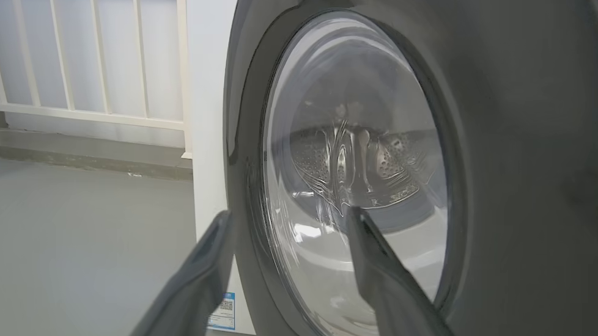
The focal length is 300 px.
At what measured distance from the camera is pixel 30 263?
30.09 inches

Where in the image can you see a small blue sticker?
(223, 311)

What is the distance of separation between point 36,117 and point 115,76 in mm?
502

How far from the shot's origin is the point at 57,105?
1245 millimetres

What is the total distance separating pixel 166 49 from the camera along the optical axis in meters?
1.125

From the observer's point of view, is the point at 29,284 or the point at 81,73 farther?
the point at 81,73

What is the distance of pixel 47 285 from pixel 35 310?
77 millimetres

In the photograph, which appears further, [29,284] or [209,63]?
[29,284]

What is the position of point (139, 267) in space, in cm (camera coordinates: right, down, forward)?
(-41.4, 26.0, 79.1)

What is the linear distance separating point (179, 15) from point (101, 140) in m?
0.737

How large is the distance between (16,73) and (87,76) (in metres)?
0.306

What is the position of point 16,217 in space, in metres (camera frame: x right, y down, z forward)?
(-0.883, 0.157, 0.927)

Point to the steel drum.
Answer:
[358, 162]

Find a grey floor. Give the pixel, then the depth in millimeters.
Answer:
(49, 245), 835 millimeters

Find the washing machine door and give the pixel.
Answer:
(521,164)

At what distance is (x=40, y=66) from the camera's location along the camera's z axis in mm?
1174

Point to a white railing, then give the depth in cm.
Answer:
(98, 43), 110.9 cm

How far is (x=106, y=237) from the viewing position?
0.887 meters

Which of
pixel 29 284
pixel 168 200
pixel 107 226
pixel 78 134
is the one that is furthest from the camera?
pixel 78 134

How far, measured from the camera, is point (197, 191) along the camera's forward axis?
500mm

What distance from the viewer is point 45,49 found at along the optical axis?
1.141 metres

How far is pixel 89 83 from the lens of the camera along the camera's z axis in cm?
120.0
